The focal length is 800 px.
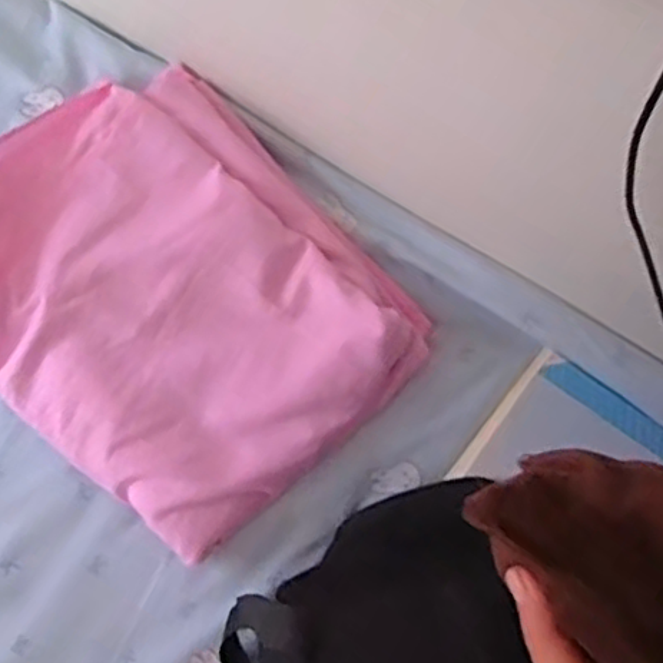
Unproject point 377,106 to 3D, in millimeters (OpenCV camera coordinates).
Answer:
(47, -238, 834)

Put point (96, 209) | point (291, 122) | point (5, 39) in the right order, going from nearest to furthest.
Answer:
point (96, 209) → point (5, 39) → point (291, 122)

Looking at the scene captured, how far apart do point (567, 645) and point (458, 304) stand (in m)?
0.42

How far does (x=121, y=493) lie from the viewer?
711mm

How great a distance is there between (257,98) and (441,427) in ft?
1.27

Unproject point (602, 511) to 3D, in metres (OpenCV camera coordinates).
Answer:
(0.123, 0.081, 0.389)

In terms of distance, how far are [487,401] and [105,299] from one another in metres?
0.35

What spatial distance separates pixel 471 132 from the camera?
833 mm

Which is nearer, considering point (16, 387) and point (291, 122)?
point (16, 387)

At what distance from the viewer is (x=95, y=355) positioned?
68.0 cm

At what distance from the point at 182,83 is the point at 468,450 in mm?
421

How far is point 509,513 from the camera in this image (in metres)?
0.38

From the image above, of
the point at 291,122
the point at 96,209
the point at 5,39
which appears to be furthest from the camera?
the point at 291,122

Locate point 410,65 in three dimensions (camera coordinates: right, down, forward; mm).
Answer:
(79, -273, 809)

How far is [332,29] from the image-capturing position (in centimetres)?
79.7

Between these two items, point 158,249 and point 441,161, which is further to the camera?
point 441,161

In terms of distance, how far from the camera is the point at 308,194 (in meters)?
0.74

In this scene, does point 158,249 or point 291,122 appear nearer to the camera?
point 158,249

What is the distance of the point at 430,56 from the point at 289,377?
36.0 cm

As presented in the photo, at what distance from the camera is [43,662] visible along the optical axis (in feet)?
2.33

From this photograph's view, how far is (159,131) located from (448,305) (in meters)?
0.30

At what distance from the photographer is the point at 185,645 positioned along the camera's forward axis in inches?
28.19

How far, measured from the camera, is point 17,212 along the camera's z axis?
0.67 metres
